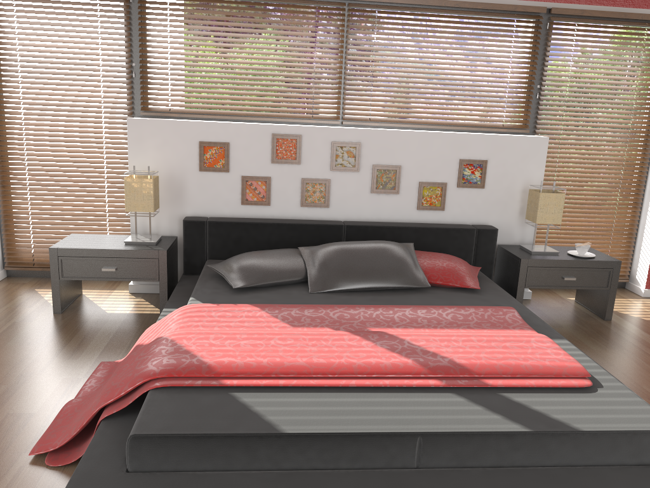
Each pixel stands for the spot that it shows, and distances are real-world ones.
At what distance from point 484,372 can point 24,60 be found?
11.7 feet

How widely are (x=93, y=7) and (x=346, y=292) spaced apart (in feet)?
8.57

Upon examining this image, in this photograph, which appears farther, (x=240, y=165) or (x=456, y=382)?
(x=240, y=165)

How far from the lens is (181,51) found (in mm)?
3945

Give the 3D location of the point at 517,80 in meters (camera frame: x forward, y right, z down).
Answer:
(4.20, 1.43, -1.22)

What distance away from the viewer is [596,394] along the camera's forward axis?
2137 mm

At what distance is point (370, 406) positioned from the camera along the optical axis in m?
1.97

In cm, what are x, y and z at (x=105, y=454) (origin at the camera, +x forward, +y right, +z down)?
(183, -71, 68)

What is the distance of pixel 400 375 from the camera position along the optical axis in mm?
2143

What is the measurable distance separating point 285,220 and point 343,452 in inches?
85.9

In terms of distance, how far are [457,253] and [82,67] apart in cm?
289

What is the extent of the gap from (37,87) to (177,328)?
7.82 feet

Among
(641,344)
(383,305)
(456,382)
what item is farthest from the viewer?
(641,344)

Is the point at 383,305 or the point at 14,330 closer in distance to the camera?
the point at 383,305

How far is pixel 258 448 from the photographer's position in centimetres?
177

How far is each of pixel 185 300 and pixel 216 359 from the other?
4.04ft

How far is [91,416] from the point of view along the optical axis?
81.1 inches

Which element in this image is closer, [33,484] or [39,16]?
[33,484]

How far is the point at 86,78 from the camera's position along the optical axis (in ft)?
12.8

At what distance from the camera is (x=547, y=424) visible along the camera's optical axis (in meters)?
1.91

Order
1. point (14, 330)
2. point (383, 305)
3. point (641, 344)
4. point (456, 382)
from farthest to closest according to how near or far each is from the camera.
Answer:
point (641, 344) → point (14, 330) → point (383, 305) → point (456, 382)

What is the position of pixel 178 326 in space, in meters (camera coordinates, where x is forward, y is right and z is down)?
(2.55, -0.66, 0.37)

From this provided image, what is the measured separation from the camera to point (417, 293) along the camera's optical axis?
10.7ft
